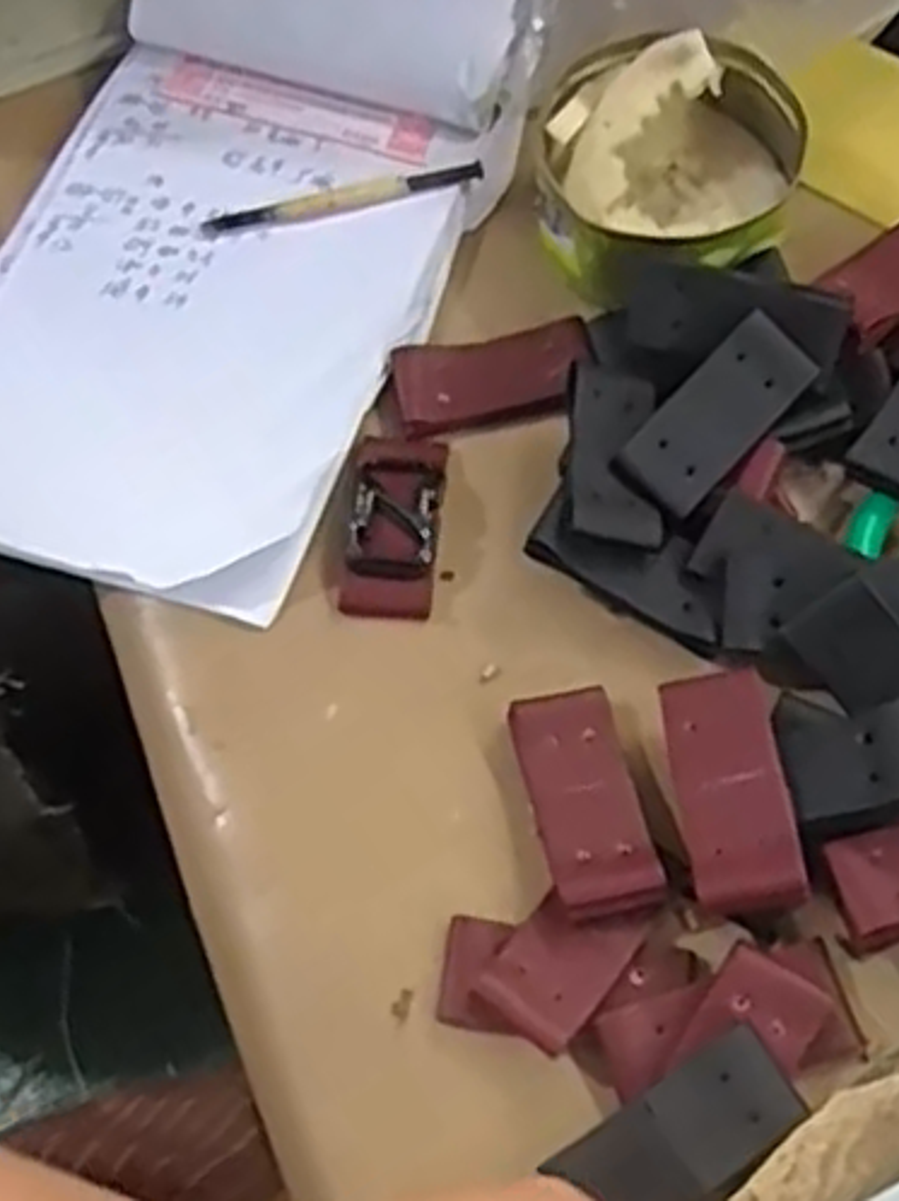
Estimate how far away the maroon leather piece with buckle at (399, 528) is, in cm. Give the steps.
Endpoints: (402, 439), (382, 618)
Actual size ≈ 5.4 cm
Size in pixels = √((402 − 382)² + (618 − 439)²) = 180 px
Focal length ≈ 1410 px
Distance from the camera = focal length × actual size ÷ size in pixels = 1410 × 5.4 ÷ 180 = 42.3 cm
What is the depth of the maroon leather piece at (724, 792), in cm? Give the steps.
Endpoints: (705, 675), (753, 912)
Actual size ≈ 6.2 cm
Size in pixels = √((753 − 705)² + (912 − 675)²) = 242 px
Distance from the camera = focal length × actual size ÷ size in pixels = 1410 × 6.2 ÷ 242 = 36.1 cm
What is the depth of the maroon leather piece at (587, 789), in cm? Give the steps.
Endpoints: (557, 694), (617, 914)
Actual size ≈ 6.1 cm
Size in pixels = √((617 − 557)² + (914 − 694)²) = 228 px
Distance from the camera = focal length × actual size ÷ size in pixels = 1410 × 6.1 ÷ 228 = 37.7 cm
